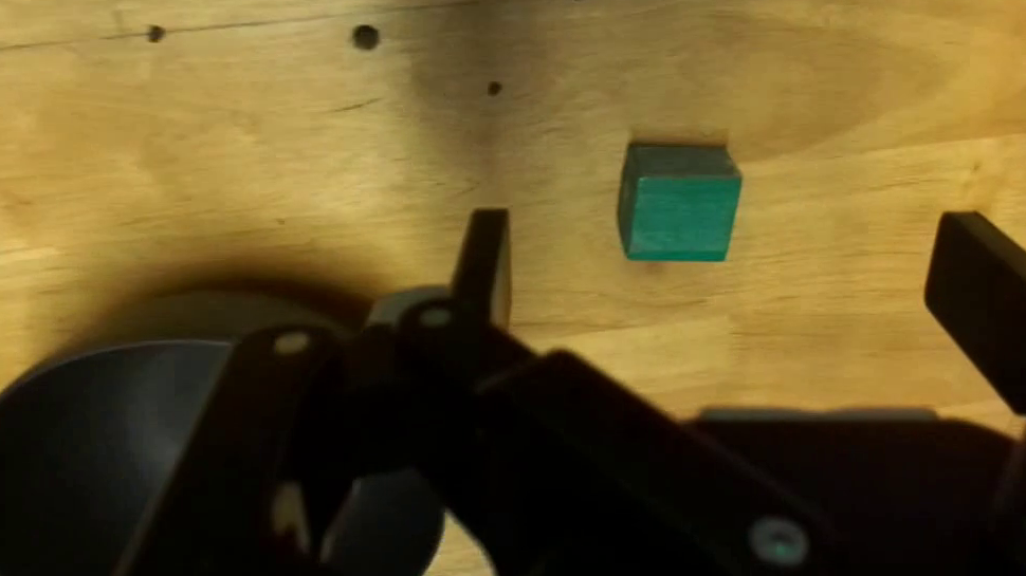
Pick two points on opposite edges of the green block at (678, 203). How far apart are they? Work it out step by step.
Physical size ~ 4.5 cm
Edge pixels: (677, 260), (681, 145)
Apparent size = sqrt((681 - 677)**2 + (260 - 145)**2) = 115 px
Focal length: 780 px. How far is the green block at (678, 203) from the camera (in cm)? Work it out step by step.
Depth = focal length * physical size / apparent size = 780 * 4.5 / 115 = 30.5 cm
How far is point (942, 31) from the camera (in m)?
0.301
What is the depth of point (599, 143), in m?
0.306
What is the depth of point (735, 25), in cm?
29.1
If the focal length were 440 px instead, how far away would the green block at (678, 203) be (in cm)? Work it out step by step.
Depth = focal length * physical size / apparent size = 440 * 4.5 / 115 = 17.2 cm
